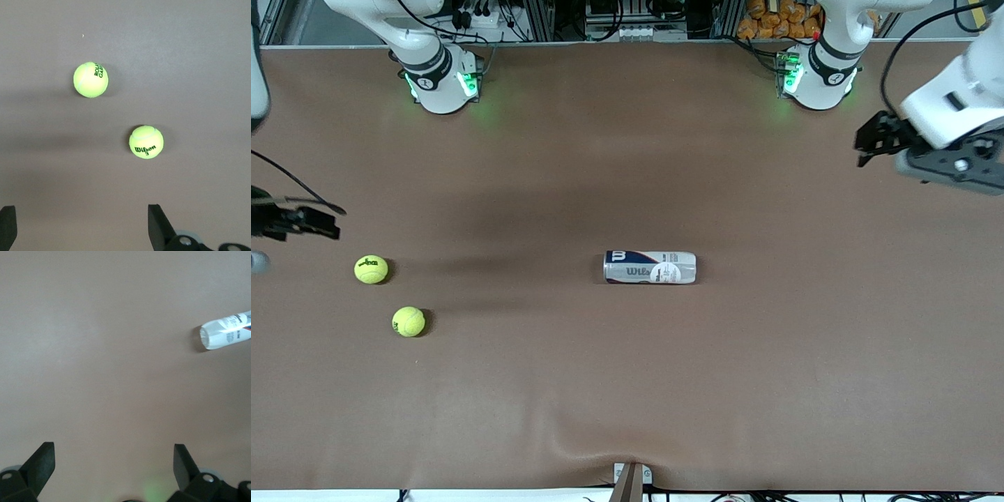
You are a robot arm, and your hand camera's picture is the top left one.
How long is a straight line from the fingertips to the wilson-marked ball at (146, 141)? Reply in plain English. Looks like 289 millimetres.
